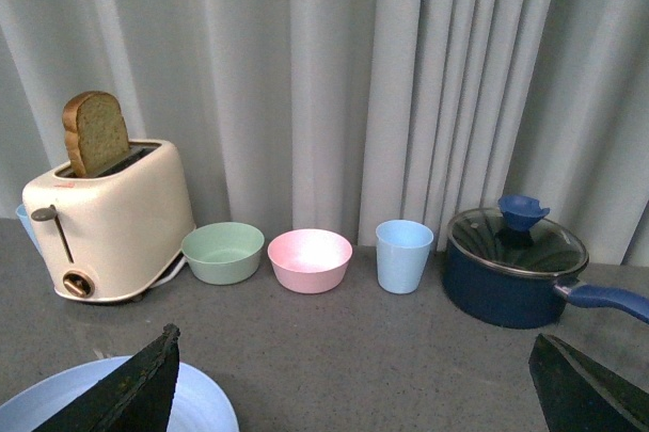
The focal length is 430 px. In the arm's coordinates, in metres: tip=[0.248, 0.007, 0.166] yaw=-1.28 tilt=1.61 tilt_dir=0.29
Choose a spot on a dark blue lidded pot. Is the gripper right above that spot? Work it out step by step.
Dark blue lidded pot: at (517, 266)
Going straight down, the gripper lands: below the picture
Offset right in the picture ≈ 0.216 m
Offset up in the picture ≈ 0.345 m
Picture right, in the arm's axes = (cos(yaw), sin(yaw)) = (cos(-1.28), sin(-1.28)) = (0.287, -0.958)
Picture up, in the arm's axes = (-sin(yaw), cos(yaw)) = (0.958, 0.287)
Move = offset right × picture right + offset up × picture up = 0.216 × (0.287, -0.958) + 0.345 × (0.958, 0.287) = (0.393, -0.108) m
Target = tip + move = (0.248, 0.007) + (0.393, -0.108) = (0.641, -0.101) m
Length of the move = √(0.393² + (-0.108)²) = 0.408 m
Lined up (within 0.02 m)? 0.408 ≥ 0.02, so no
